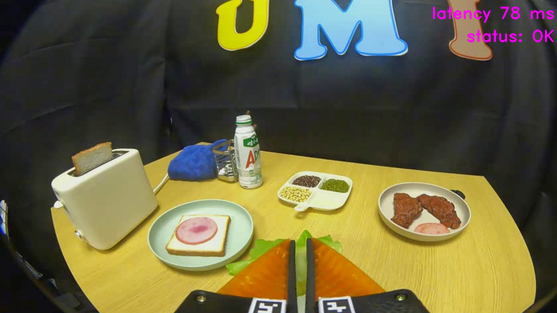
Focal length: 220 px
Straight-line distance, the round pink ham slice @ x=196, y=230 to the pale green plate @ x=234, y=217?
9.0 cm
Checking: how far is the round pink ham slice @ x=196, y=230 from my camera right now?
35.2 cm
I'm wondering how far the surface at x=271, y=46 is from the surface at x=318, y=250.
77.0 cm
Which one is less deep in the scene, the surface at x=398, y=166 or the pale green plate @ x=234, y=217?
the pale green plate @ x=234, y=217
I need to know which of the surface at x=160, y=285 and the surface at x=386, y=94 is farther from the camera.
the surface at x=386, y=94
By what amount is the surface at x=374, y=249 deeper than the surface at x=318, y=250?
18.5 cm
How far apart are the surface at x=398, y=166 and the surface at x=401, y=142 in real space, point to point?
8.8 cm
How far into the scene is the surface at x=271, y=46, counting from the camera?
68.7 cm
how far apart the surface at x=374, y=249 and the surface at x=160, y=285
35.8 cm
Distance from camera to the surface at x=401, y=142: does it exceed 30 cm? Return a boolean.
true
